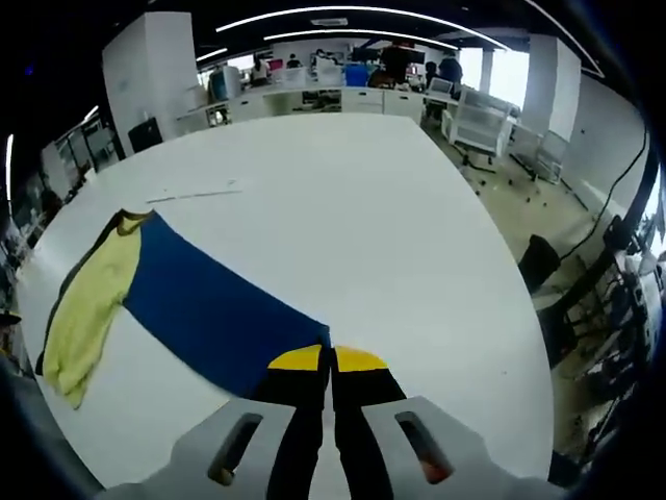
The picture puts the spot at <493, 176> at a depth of 193.9 cm.
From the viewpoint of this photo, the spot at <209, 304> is 21.0 cm away.
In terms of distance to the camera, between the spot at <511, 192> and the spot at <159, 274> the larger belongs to the spot at <511, 192>.
